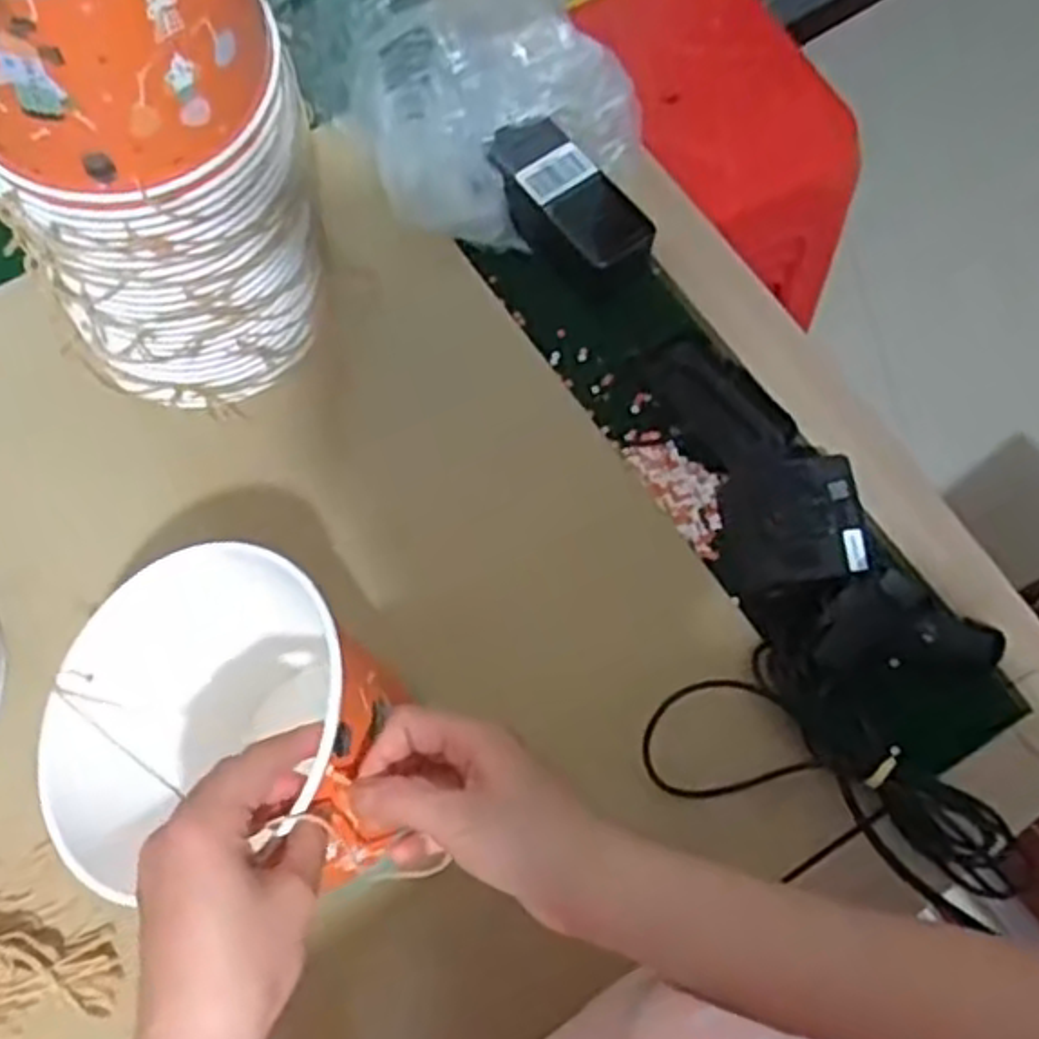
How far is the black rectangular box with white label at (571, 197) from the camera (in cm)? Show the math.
Opposite edges: (495, 133), (636, 279)
Physical size ≈ 14.1 cm
Size in pixels = √((636 − 495)² + (279 − 133)²) = 203 px
Focal length ≈ 1040 px
Depth = focal length × physical size ÷ size in pixels = 1040 × 14.1 ÷ 203 = 72.2 cm
